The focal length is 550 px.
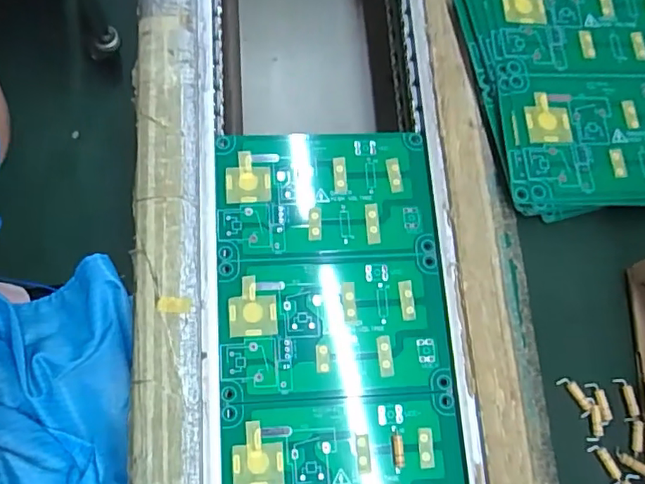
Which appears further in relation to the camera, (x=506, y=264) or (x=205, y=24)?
(x=205, y=24)

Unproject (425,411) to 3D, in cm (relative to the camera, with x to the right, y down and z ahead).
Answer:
(6.0, 10.0, 31.8)

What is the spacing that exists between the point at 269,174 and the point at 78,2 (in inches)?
35.65

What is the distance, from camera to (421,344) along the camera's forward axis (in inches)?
12.98

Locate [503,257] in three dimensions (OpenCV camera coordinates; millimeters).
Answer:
(110, 10, 339)

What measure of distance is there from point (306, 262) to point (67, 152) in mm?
970

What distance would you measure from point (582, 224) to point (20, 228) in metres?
1.075

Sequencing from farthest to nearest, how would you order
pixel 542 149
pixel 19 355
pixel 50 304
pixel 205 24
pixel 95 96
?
pixel 95 96 > pixel 50 304 > pixel 19 355 > pixel 205 24 > pixel 542 149

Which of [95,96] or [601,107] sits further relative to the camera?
[95,96]

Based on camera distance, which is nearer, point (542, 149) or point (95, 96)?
point (542, 149)

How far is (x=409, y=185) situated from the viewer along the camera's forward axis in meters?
0.362

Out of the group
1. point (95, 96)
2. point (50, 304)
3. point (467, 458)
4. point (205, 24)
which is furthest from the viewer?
point (95, 96)

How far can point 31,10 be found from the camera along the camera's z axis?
1.029 m

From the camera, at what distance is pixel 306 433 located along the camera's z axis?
1.009 feet

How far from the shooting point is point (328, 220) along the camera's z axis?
1.147ft

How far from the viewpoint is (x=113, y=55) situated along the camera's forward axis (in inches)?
44.26

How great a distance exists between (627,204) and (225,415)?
10.66 inches

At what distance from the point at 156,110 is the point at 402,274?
18.7 centimetres

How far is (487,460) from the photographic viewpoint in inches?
11.99

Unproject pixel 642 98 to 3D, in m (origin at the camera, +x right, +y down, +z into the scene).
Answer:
(0.203, -0.091, 0.364)

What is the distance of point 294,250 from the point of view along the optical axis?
1.115 ft

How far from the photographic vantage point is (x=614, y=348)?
0.332 meters

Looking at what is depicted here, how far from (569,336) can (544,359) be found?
0.89 inches
